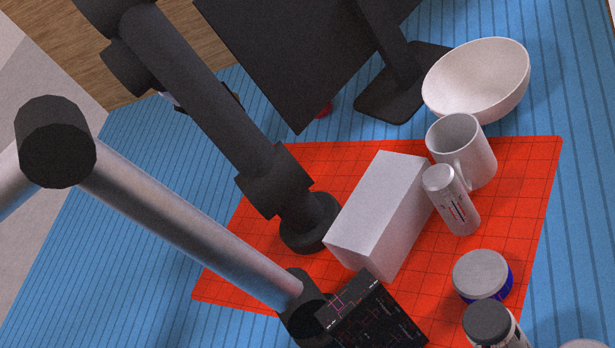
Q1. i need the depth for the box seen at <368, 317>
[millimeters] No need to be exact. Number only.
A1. 807

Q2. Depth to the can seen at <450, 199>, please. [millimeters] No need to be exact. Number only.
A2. 914

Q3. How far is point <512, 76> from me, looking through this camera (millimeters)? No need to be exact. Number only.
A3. 1130

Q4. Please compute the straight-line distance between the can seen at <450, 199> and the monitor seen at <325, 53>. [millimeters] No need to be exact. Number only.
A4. 402

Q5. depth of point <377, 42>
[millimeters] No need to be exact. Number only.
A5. 1192

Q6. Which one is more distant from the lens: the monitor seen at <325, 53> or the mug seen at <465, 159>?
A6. monitor

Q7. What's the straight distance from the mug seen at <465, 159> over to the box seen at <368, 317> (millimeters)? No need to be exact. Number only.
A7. 326

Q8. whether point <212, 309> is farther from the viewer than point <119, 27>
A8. yes

